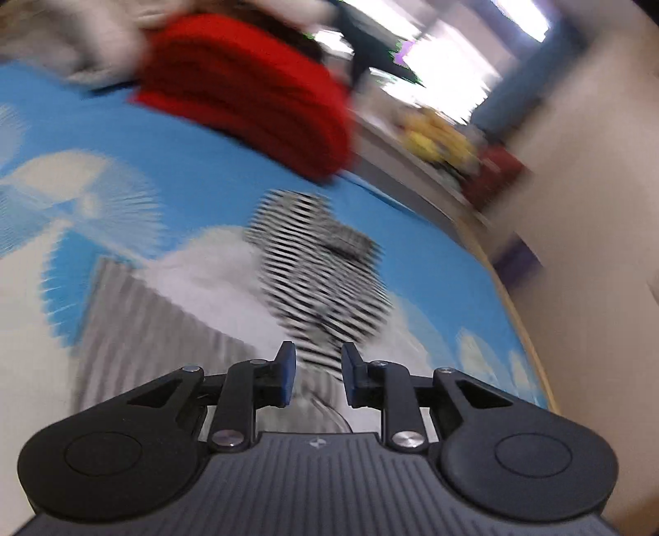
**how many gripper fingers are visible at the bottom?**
There are two gripper fingers.

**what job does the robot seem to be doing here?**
probably handling or folding clothes on a bed

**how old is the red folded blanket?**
can't tell from the photo

**Ignore everything else; how wide is the thing at (321, 280)? Report lengths in m. Tell me briefly.**
About 0.285 meters.

